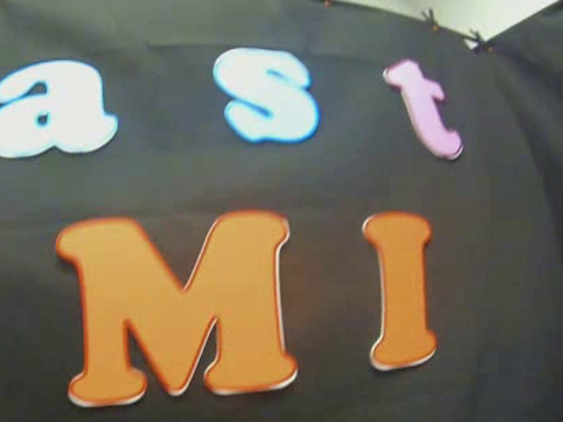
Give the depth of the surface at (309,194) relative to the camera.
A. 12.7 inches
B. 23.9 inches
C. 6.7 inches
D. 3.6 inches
B. 23.9 inches
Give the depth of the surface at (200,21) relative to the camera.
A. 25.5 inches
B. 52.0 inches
A. 25.5 inches
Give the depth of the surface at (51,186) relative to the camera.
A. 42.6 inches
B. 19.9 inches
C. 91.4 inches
B. 19.9 inches
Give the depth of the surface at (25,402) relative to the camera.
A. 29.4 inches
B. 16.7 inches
B. 16.7 inches
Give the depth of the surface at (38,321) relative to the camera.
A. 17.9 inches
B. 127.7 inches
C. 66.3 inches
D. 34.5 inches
A. 17.9 inches
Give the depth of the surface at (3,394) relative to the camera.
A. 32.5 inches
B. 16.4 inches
B. 16.4 inches
